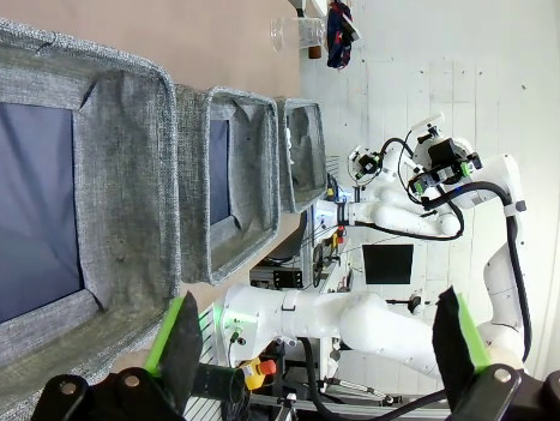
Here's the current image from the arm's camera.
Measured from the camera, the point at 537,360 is 350cm away.
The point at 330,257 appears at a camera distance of 241cm.
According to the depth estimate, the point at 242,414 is 111cm from the camera.
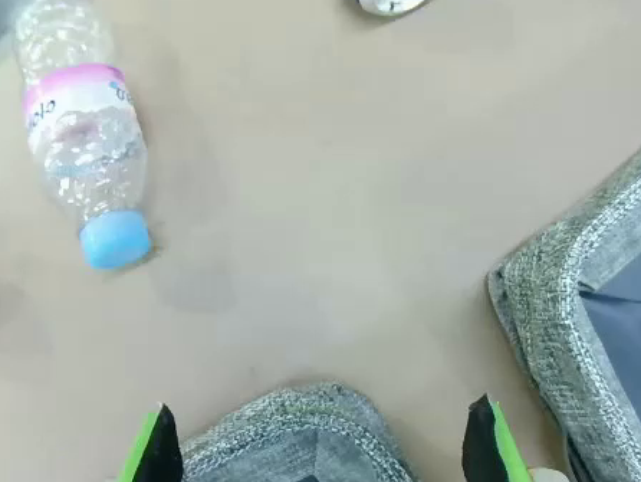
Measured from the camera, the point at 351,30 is 27cm away.
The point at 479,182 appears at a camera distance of 24cm.
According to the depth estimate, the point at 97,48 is 24cm from the camera.
